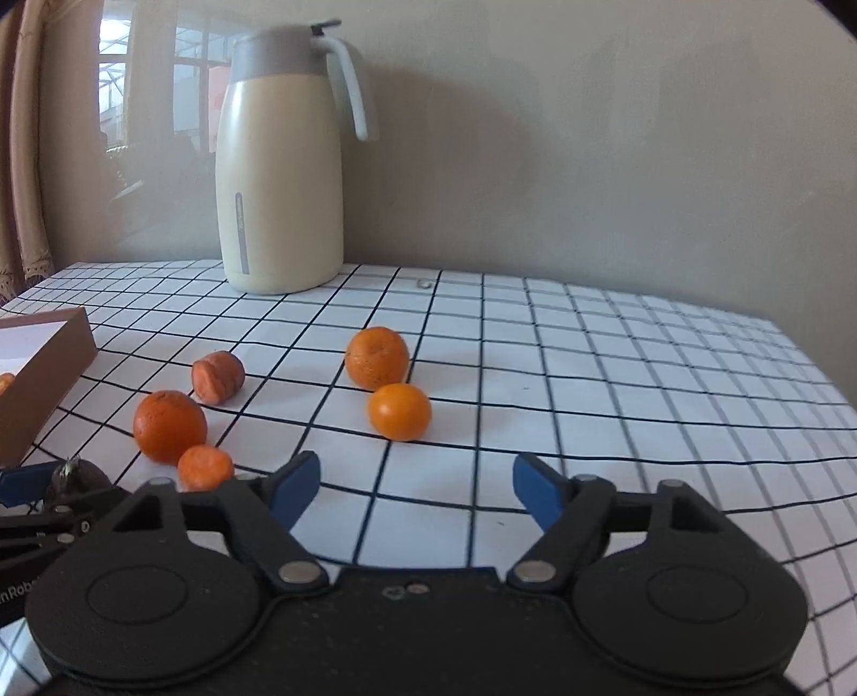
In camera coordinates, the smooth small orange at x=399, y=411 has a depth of 20.5 centimetres.
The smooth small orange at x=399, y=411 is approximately 3.5 centimetres in width.
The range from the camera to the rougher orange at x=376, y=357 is 23.6 centimetres.
